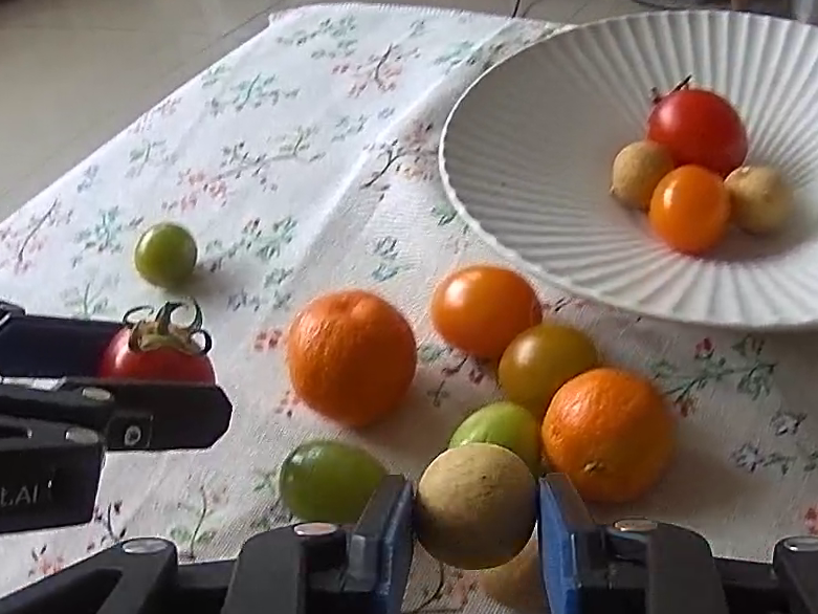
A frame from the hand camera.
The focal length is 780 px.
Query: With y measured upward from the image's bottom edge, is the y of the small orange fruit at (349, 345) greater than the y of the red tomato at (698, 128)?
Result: No
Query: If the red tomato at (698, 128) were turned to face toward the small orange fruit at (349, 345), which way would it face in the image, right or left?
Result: Left
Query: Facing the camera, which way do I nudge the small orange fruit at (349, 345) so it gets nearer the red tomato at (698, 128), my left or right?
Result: Left
